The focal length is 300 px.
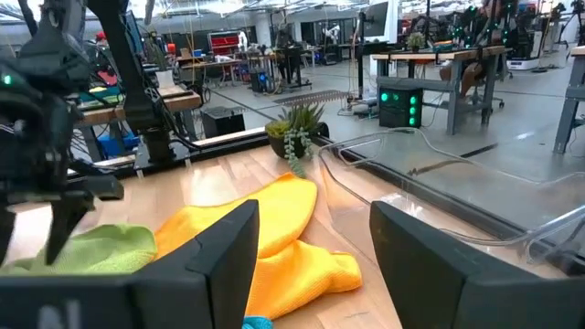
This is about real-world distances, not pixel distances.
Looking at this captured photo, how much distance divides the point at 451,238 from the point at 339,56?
19.347ft

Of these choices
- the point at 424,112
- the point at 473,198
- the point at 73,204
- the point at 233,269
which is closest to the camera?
the point at 233,269

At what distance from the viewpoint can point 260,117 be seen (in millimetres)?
4223

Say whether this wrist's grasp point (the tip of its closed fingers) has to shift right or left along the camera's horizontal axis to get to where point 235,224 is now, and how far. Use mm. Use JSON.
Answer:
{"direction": "left", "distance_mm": 26}

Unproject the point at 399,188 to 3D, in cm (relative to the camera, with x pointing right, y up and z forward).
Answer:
(18.1, -4.0, 49.5)

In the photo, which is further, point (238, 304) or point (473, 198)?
point (473, 198)

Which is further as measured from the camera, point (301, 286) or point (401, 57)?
point (401, 57)

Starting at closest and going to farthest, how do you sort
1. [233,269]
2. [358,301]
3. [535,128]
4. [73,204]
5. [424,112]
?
[233,269]
[358,301]
[73,204]
[535,128]
[424,112]

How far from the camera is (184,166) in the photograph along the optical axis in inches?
28.15

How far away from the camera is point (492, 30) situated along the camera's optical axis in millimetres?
3445

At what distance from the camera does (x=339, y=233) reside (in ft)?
1.324

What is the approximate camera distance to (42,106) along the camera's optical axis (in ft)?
1.140

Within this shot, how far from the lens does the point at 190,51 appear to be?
502.2 cm

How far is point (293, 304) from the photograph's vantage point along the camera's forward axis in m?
0.291

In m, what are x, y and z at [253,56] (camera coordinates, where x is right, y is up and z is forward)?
(-0.673, 1.954, 5.347)

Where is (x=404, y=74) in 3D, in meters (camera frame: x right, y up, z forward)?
(1.486, 1.185, 3.889)

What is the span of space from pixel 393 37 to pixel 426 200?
4.076 meters

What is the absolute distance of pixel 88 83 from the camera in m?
0.408

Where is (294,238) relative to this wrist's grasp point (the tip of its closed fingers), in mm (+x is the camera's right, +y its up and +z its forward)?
(-6, -75, 274)

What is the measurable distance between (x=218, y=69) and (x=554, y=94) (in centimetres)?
507.0

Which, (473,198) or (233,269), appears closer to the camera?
(233,269)

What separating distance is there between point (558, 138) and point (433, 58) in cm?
140.0

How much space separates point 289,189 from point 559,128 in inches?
131.13

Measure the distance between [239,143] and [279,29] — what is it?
5041 millimetres

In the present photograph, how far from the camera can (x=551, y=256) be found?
0.306m

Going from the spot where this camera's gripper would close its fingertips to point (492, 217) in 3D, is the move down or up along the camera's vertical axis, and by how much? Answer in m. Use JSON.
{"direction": "down", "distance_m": 0.048}

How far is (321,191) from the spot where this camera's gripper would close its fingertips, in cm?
41.9
